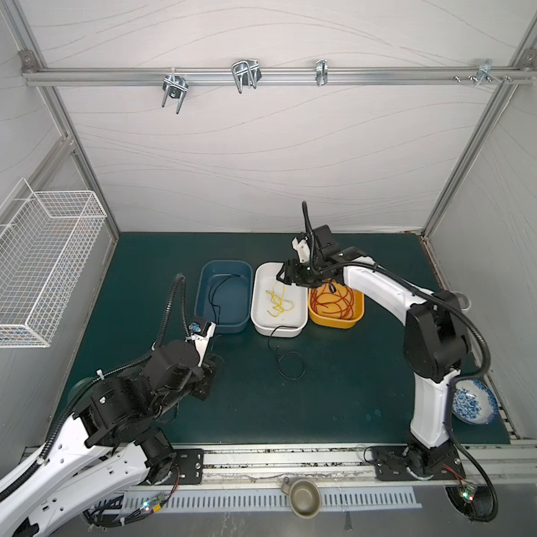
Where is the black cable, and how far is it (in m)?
(233, 274), 1.100 m
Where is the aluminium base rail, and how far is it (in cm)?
(352, 466), 76.6 cm
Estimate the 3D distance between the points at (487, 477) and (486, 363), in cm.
45.0
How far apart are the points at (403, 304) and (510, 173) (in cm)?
61.1
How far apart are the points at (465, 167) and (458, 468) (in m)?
0.85
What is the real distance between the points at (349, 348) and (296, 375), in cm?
18.6
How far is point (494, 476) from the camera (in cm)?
75.1
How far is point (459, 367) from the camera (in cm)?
55.8
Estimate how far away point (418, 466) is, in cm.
67.1
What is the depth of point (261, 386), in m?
0.88
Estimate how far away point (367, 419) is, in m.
0.82
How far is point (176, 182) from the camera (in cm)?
108.7
